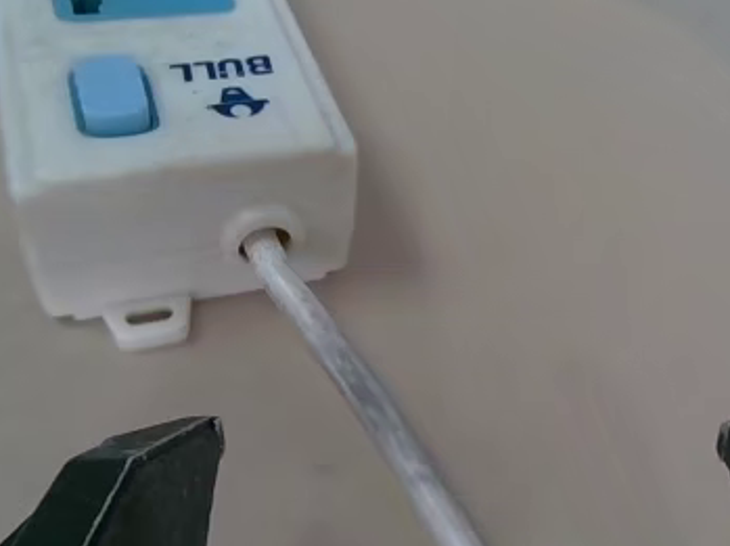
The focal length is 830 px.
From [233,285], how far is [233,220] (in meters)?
0.016

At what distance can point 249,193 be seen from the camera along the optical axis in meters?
0.155

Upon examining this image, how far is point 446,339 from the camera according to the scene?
17.3cm

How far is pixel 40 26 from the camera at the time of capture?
0.169 meters

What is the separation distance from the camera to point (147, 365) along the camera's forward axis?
0.161 meters

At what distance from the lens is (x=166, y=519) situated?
0.266ft

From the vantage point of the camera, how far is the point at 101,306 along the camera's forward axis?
158mm

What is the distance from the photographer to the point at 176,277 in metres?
0.161

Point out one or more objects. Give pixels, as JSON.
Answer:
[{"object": "cord", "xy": [421, 492]}]

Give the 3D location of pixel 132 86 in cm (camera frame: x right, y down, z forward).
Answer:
(-4.2, -3.3, 15.5)

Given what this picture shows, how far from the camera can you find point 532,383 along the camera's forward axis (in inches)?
6.56

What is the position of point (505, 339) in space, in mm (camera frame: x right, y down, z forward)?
(30, 14, 175)

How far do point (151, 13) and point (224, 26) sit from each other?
0.049ft
